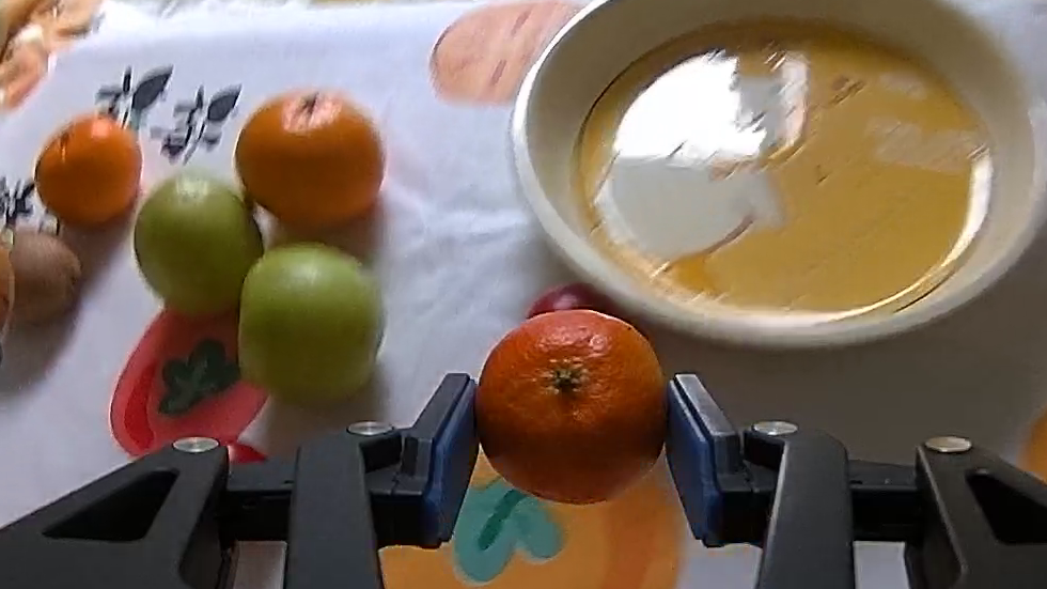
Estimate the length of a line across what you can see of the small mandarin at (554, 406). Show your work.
True size ≈ 3.1 cm
Edge pixels: (474, 406), (667, 406)
Size in the image = 667 − 474 = 193 px
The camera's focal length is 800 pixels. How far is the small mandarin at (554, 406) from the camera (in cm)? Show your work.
Depth = focal length × true size / size in the image = 800 × 3.1 / 193 = 12.8 cm
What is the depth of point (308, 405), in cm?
25.4
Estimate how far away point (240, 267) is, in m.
0.29
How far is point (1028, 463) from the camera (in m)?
0.21
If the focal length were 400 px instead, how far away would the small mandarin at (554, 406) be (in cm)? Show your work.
Depth = focal length × true size / size in the image = 400 × 3.1 / 193 = 6.4 cm
